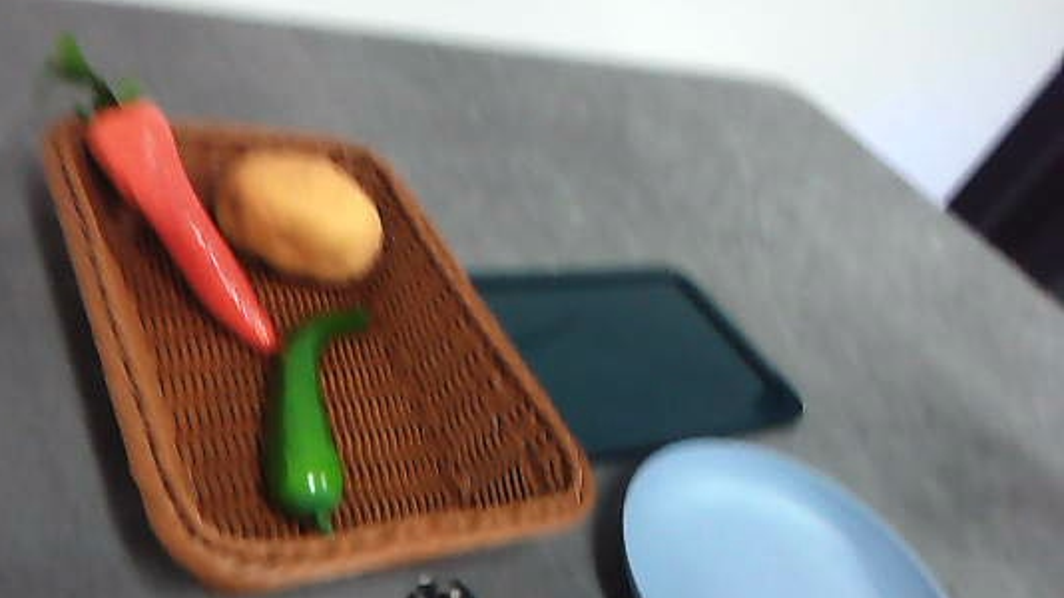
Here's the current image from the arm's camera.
gripper opening for the rounded orange-yellow fruit = 3.6 inches
the dark green tray at (626, 349)–the red-orange carrot at (178, 220) distance = 11.6 inches
the brown wicker basket vs the light blue plate farther = The light blue plate
